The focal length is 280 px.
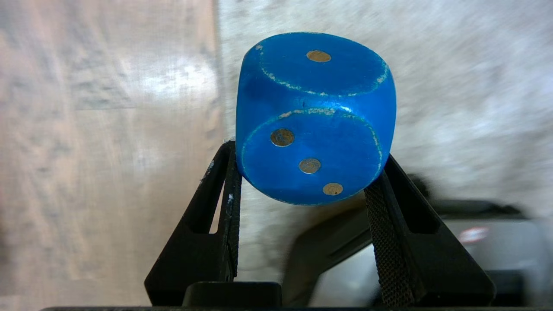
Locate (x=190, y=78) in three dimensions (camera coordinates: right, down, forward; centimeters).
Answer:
(-16.8, -15.8, 55.5)

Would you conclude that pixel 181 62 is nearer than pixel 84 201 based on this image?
Yes

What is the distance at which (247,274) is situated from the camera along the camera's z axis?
2.290ft

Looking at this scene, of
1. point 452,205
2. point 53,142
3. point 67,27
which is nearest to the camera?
point 452,205

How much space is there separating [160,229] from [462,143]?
2.365 feet

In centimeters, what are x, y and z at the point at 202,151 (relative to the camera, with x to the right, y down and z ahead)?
(-15.4, -1.6, 59.8)

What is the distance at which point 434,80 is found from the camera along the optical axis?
1.972 feet

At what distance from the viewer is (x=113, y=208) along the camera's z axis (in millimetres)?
617

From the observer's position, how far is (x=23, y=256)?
63.1 centimetres

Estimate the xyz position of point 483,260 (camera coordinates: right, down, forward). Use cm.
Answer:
(33.1, 16.1, 44.3)

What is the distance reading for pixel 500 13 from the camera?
22.61 inches

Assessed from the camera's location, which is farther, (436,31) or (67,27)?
(436,31)

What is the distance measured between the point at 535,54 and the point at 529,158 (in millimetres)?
242

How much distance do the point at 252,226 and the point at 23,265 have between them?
1.735 ft

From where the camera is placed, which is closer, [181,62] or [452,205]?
[452,205]

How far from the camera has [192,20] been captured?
52.6 cm

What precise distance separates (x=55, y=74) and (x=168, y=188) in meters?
0.299

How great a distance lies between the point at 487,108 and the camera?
63.0 cm

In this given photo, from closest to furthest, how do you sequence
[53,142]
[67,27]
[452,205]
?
[452,205] → [67,27] → [53,142]

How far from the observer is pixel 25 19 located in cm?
49.7

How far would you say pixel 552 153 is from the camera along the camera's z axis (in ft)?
2.229

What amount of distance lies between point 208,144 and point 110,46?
0.254 m

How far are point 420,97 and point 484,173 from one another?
265 millimetres
